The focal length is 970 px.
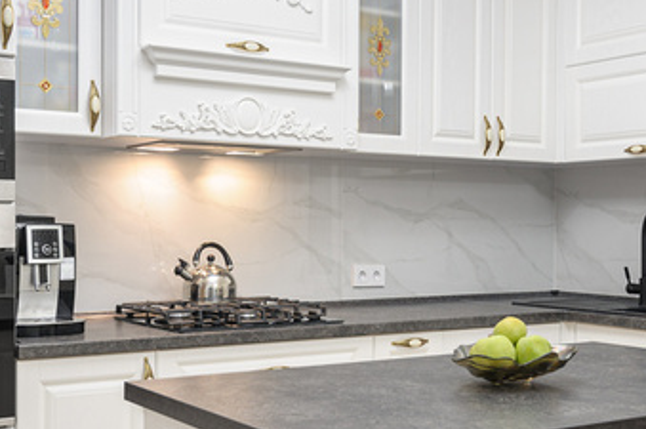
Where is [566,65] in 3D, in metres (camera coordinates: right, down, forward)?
(1.05, -0.64, 4.18)

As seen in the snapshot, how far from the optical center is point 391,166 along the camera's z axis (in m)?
4.21

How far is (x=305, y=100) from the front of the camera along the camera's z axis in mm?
3481

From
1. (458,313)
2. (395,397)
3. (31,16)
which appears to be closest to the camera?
(395,397)

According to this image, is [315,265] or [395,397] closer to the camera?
[395,397]

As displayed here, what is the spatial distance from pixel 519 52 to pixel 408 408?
2678mm

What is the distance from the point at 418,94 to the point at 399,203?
572mm

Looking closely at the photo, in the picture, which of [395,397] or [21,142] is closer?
[395,397]

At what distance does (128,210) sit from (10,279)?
0.89m

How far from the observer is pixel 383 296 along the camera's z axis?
13.7ft

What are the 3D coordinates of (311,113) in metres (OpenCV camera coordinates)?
(-0.04, -0.36, 3.49)

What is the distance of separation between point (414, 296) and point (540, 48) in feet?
3.93

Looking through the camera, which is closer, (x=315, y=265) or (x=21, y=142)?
(x=21, y=142)

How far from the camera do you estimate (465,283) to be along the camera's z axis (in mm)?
4425

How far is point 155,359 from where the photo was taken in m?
2.93

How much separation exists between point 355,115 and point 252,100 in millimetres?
444

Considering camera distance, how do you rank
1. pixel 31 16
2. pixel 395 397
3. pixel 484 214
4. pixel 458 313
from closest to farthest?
pixel 395 397, pixel 31 16, pixel 458 313, pixel 484 214

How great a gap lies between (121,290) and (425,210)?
1.45m

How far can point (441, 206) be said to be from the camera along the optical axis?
4.36m

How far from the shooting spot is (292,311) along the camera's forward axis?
341 cm

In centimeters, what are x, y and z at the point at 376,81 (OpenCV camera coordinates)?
(21, -51, 375)

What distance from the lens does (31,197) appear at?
11.0ft

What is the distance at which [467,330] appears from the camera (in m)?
3.59
